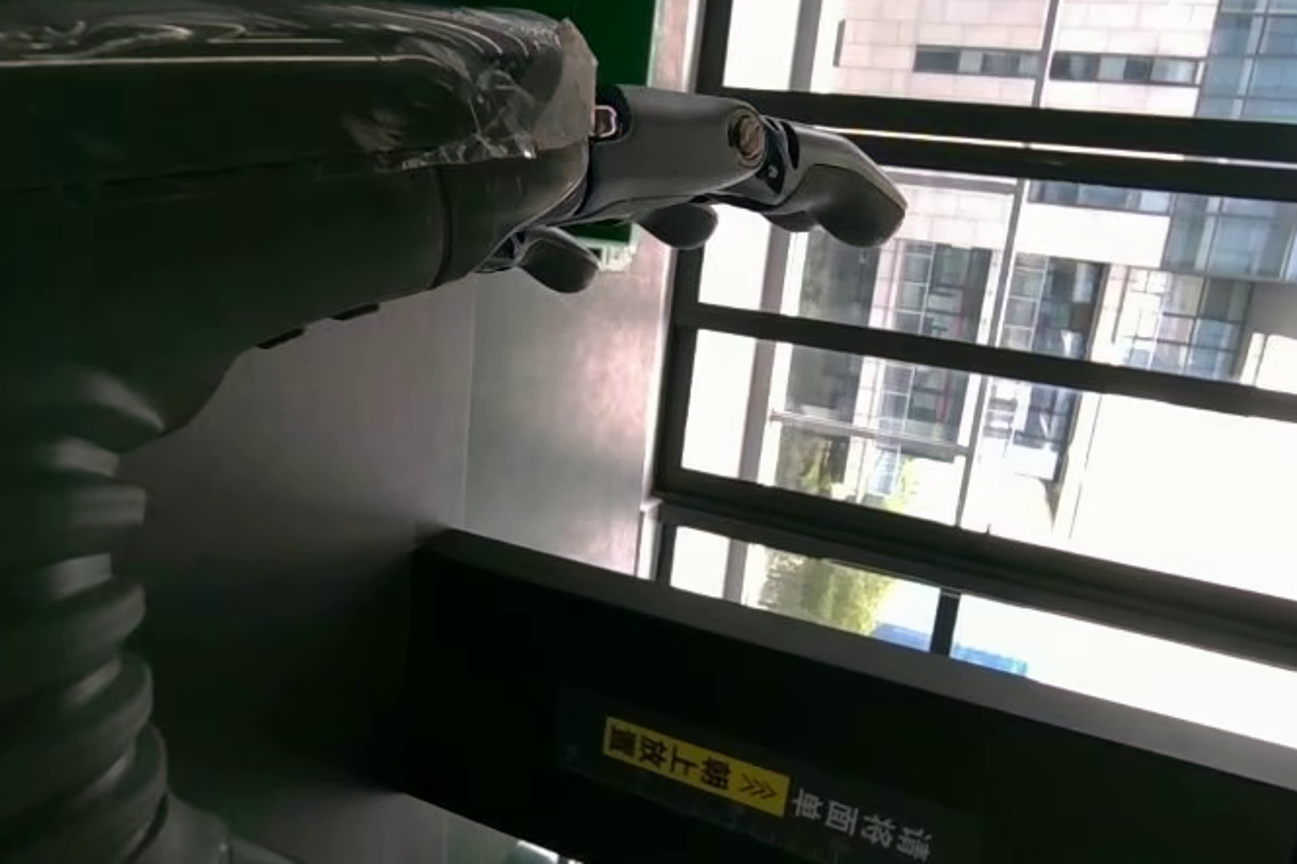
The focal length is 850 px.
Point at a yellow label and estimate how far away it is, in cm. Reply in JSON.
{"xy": [673, 757], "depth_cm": 42.9}
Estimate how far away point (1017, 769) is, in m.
0.362
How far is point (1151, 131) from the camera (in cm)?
233.6
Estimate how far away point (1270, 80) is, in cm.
222.0
